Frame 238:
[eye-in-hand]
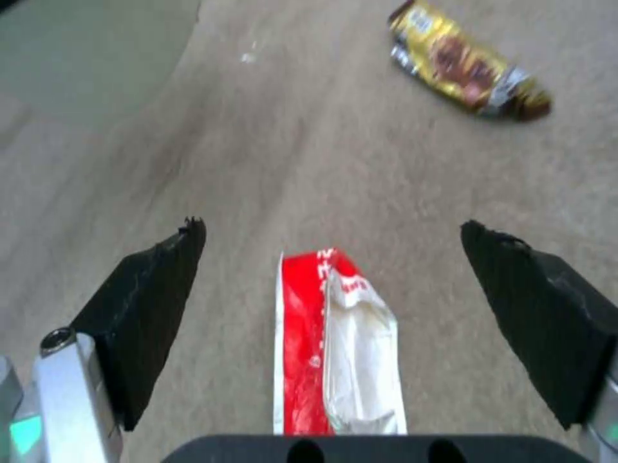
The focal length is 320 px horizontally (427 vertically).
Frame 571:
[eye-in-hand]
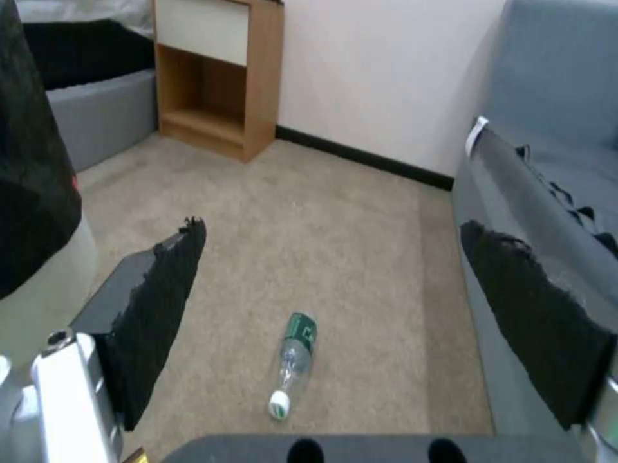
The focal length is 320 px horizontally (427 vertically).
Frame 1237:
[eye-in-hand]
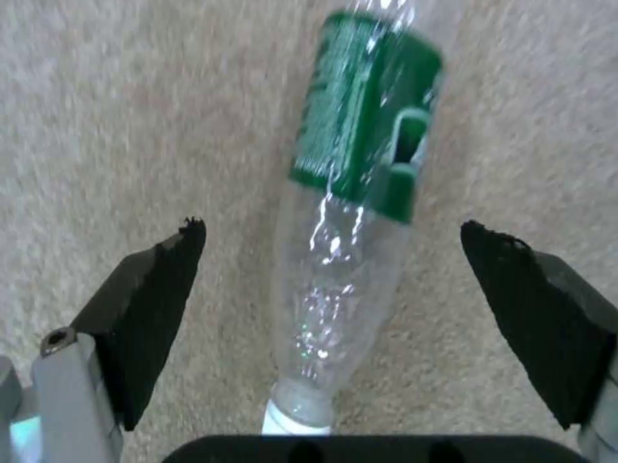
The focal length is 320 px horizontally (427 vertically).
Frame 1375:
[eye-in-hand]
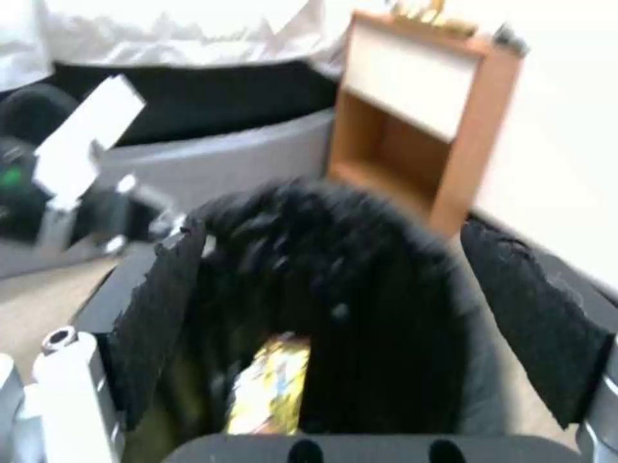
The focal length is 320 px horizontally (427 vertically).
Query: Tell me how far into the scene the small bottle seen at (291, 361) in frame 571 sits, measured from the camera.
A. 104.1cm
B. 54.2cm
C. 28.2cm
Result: B. 54.2cm
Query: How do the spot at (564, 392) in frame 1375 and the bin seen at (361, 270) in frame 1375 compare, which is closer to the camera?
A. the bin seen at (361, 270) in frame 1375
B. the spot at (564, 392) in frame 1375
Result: B. the spot at (564, 392) in frame 1375
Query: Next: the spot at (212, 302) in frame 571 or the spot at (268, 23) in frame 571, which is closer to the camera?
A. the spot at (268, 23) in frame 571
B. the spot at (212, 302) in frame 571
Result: B. the spot at (212, 302) in frame 571
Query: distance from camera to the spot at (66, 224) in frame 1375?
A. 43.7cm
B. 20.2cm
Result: B. 20.2cm
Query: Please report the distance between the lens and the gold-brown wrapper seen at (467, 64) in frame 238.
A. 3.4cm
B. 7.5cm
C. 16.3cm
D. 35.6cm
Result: D. 35.6cm
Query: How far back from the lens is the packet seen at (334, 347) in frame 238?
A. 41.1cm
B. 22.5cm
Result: B. 22.5cm
